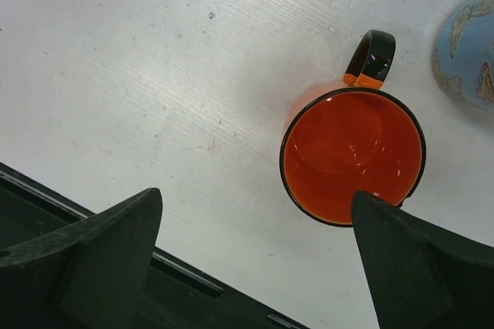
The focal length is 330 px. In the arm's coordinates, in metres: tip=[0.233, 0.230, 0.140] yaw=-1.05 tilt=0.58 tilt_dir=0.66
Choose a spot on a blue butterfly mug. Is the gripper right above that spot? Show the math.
Blue butterfly mug: pixel (486, 48)
Where the gripper would land: (273, 131)
Error right in the image ≈ 0.123 m
Error up in the image ≈ 0.067 m
Image right, in the arm's axes = (cos(yaw), sin(yaw)) = (cos(-1.05), sin(-1.05)) = (0.498, -0.867)
Image up, in the arm's axes = (-sin(yaw), cos(yaw)) = (0.867, 0.498)
Move = error right × image right + error up × image up = 0.123 × (0.498, -0.867) + 0.067 × (0.867, 0.498) = (0.119, -0.073) m
New position = tip + move = (0.233, 0.230) + (0.119, -0.073) = (0.352, 0.157) m
Length of the move = √(0.119² + (-0.073)²) = 0.140 m
Lined up (within 0.02 m)? 0.140 ≥ 0.02, so no
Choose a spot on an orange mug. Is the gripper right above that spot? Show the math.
Orange mug: pixel (351, 157)
Where the gripper would land: (273, 131)
Error right in the image ≈ 0.068 m
Error up in the image ≈ -0.020 m
Image right, in the arm's axes = (cos(yaw), sin(yaw)) = (cos(-1.05), sin(-1.05)) = (0.498, -0.867)
Image up, in the arm's axes = (-sin(yaw), cos(yaw)) = (0.867, 0.498)
Move = error right × image right + error up × image up = 0.068 × (0.498, -0.867) + (-0.020) × (0.867, 0.498) = (0.017, -0.069) m
New position = tip + move = (0.233, 0.230) + (0.017, -0.069) = (0.250, 0.161) m
Length of the move = √(0.017² + (-0.069)²) = 0.071 m
Lined up (within 0.02 m)? 0.071 ≥ 0.02, so no
